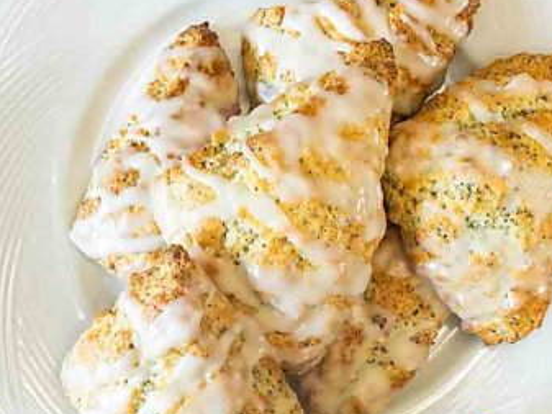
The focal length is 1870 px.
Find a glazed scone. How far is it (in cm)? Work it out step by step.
Location: (292, 202)
Opposite edges: (253, 313), (354, 45)
Span in pixels = √((354 - 253)² + (313 - 45)²) = 286 px
Physical span ≈ 10.0 cm
Depth = focal length · physical span / span in pixels = 1870 · 10.0 / 286 = 65.4 cm
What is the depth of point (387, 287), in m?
0.686
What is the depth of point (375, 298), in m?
0.685
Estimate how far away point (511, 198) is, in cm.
65.8
